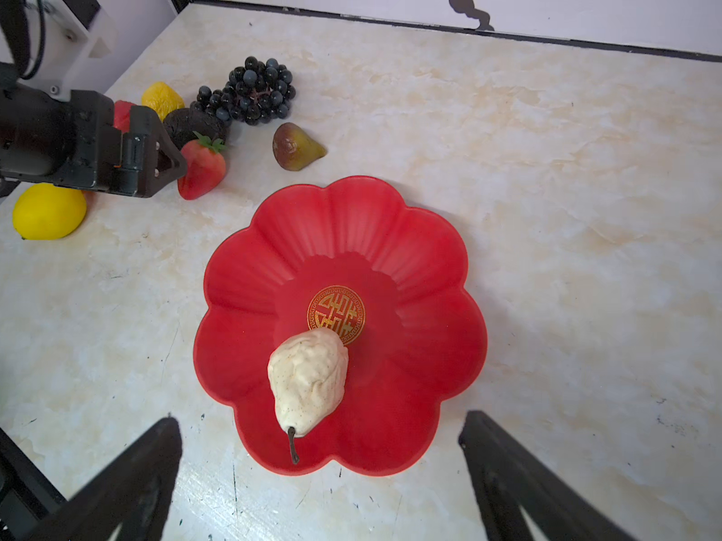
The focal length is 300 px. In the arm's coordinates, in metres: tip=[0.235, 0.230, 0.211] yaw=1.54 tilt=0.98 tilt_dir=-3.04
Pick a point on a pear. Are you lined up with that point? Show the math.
Pear: pixel (298, 149)
Going straight down, the gripper lands at: (363, 438)
Error right in the picture ≈ -0.060 m
Error up in the picture ≈ 0.285 m
Picture right, in the arm's axes = (cos(yaw), sin(yaw)) = (cos(1.54), sin(1.54)) = (0.031, 1.000)
Picture up, in the arm's axes = (-sin(yaw), cos(yaw)) = (-1.000, 0.031)
Move = error right × picture right + error up × picture up = -0.060 × (0.031, 1.000) + 0.285 × (-1.000, 0.031) = (-0.287, -0.051) m
New position = tip + move = (0.235, 0.230) + (-0.287, -0.051) = (-0.052, 0.179) m
Length of the move = √((-0.287)² + (-0.051)²) = 0.291 m
Lined up (within 0.02 m)? 0.291 ≥ 0.02, so no
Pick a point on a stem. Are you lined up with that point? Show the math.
Stem: pixel (292, 431)
Going straight down, the gripper lands at: (363, 438)
Error right in the picture ≈ -0.045 m
Error up in the picture ≈ 0.004 m
Picture right, in the arm's axes = (cos(yaw), sin(yaw)) = (cos(1.54), sin(1.54)) = (0.031, 1.000)
Picture up, in the arm's axes = (-sin(yaw), cos(yaw)) = (-1.000, 0.031)
Move = error right × picture right + error up × picture up = -0.045 × (0.031, 1.000) + 0.004 × (-1.000, 0.031) = (-0.005, -0.045) m
New position = tip + move = (0.235, 0.230) + (-0.005, -0.045) = (0.230, 0.185) m
Length of the move = √((-0.005)² + (-0.045)²) = 0.045 m
Lined up (within 0.02 m)? 0.045 ≥ 0.02, so no
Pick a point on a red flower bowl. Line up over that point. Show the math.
Red flower bowl: pixel (343, 260)
Going straight down, the gripper lands at: (363, 438)
Error right in the picture ≈ -0.014 m
Error up in the picture ≈ 0.163 m
Picture right, in the arm's axes = (cos(yaw), sin(yaw)) = (cos(1.54), sin(1.54)) = (0.031, 1.000)
Picture up, in the arm's axes = (-sin(yaw), cos(yaw)) = (-1.000, 0.031)
Move = error right × picture right + error up × picture up = -0.014 × (0.031, 1.000) + 0.163 × (-1.000, 0.031) = (-0.163, -0.009) m
New position = tip + move = (0.235, 0.230) + (-0.163, -0.009) = (0.072, 0.221) m
Length of the move = √((-0.163)² + (-0.009)²) = 0.163 m
Lined up already (within 0.02 m)? 0.163 ≥ 0.02, so no
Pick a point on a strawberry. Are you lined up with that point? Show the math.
Strawberry: pixel (202, 151)
Going straight down, the gripper lands at: (363, 438)
Error right in the picture ≈ -0.181 m
Error up in the picture ≈ 0.294 m
Picture right, in the arm's axes = (cos(yaw), sin(yaw)) = (cos(1.54), sin(1.54)) = (0.031, 1.000)
Picture up, in the arm's axes = (-sin(yaw), cos(yaw)) = (-1.000, 0.031)
Move = error right × picture right + error up × picture up = -0.181 × (0.031, 1.000) + 0.294 × (-1.000, 0.031) = (-0.300, -0.172) m
New position = tip + move = (0.235, 0.230) + (-0.300, -0.172) = (-0.065, 0.058) m
Length of the move = √((-0.300)² + (-0.172)²) = 0.346 m
Lined up (within 0.02 m)? 0.346 ≥ 0.02, so no
